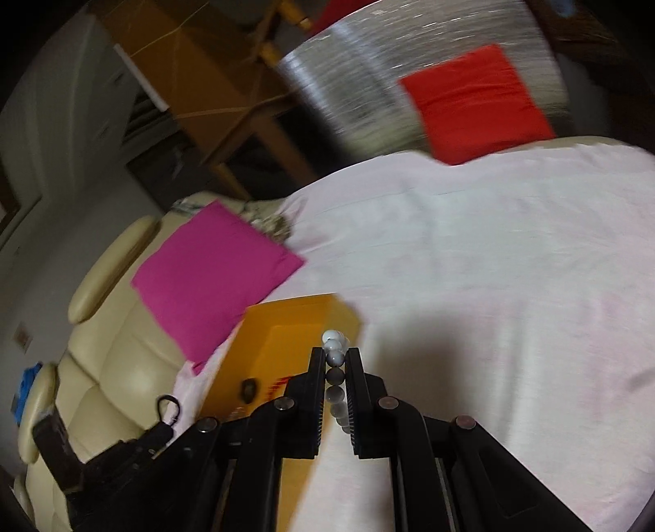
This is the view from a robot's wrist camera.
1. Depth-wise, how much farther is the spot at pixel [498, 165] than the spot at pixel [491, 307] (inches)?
6.8
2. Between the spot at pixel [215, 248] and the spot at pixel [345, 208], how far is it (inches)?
13.3
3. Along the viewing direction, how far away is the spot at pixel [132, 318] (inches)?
22.8
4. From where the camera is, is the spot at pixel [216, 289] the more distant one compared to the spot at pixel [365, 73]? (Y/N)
N.
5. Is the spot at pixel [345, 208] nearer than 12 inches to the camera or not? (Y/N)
N.
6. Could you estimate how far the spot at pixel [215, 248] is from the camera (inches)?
22.8
